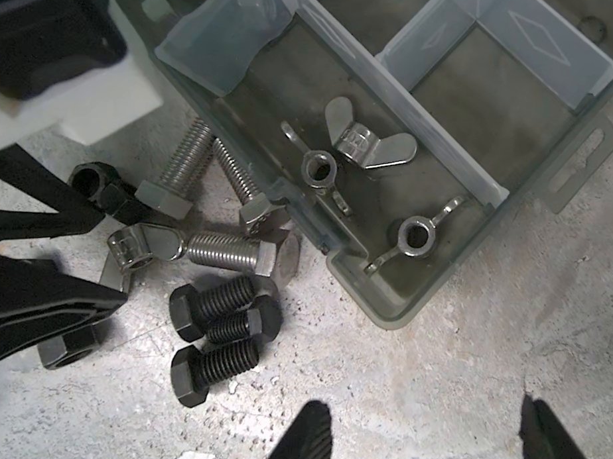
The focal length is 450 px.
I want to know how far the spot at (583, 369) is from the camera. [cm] I'd say 19.0 cm.
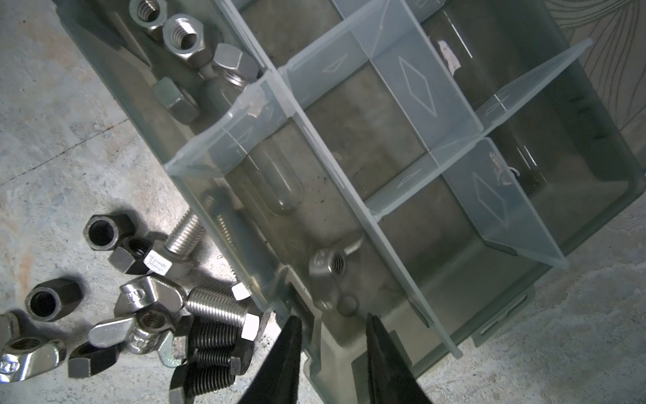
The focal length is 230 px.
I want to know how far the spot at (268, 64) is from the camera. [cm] I'd say 9.4 cm.
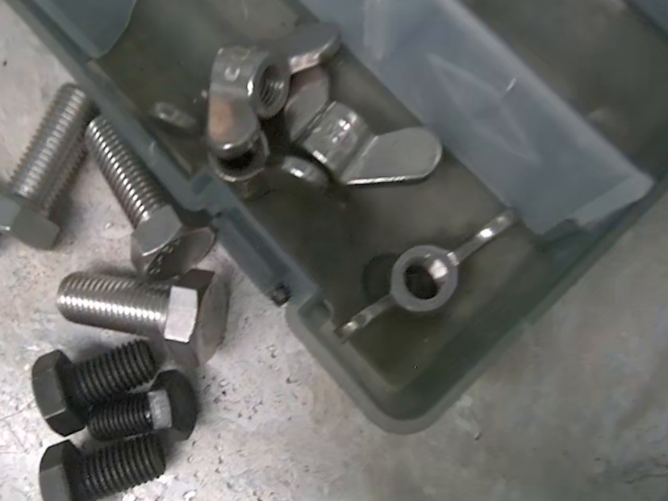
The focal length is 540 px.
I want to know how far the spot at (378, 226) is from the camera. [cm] I'd say 17.1 cm.
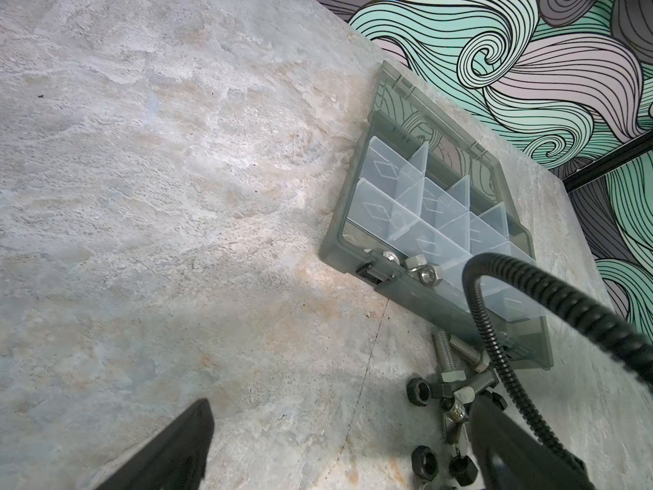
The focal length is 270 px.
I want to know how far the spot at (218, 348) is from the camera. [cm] I'd say 20.1 cm.
